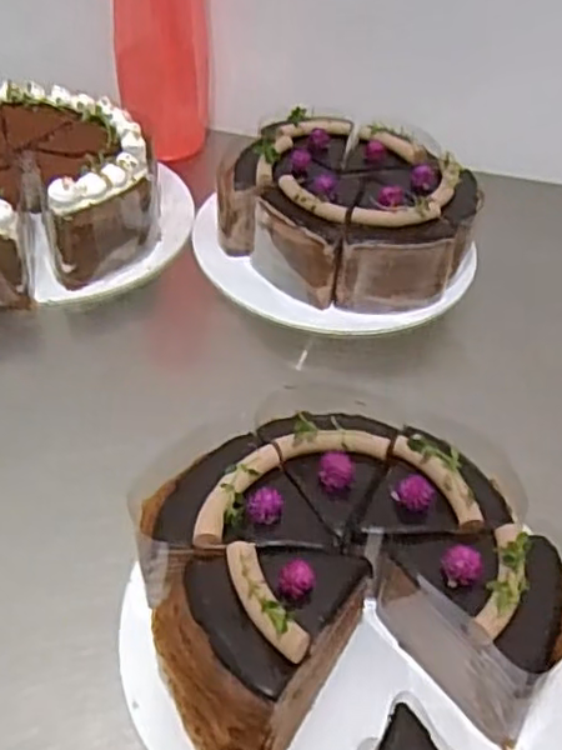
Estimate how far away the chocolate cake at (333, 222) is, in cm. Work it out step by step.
Opposite edges: (216, 205), (480, 205)
Physical size ≈ 19.2 cm
Apparent size = 480 - 216 = 264 px
Focal length ≈ 780 px
Depth = focal length · physical size / apparent size = 780 · 19.2 / 264 = 56.7 cm
